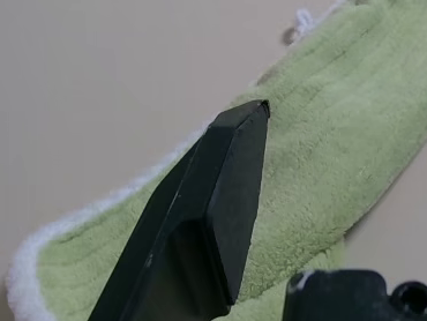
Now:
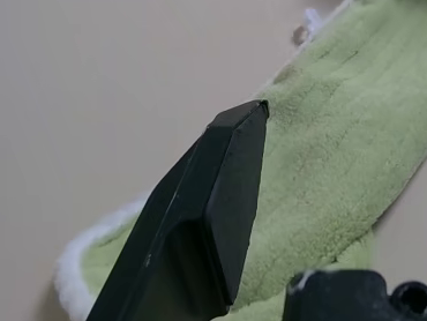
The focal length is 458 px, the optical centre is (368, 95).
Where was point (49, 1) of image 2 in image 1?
out of view
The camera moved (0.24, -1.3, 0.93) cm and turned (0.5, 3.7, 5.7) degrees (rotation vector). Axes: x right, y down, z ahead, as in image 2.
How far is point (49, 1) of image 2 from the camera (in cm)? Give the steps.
Same point in image 1: out of view, so can't triangulate
Depth by eye ≈ 36.2 cm
